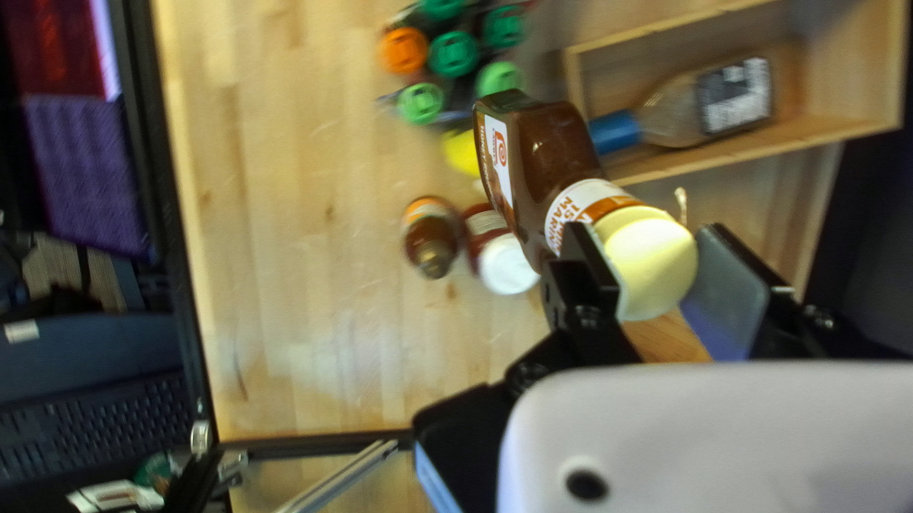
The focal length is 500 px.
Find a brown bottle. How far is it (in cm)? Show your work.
Location: (432, 228)
Edges: (403, 239), (461, 235)
Size in the image = sqrt((461 - 403)**2 + (239 - 235)**2) = 58 px
Physical size ~ 5.6 cm
Distance from the camera = focal length * physical size / size in the image = 500 * 5.6 / 58 = 48.3 cm
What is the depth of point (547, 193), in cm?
20.2
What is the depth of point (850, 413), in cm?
7.2
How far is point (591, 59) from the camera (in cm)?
53.1
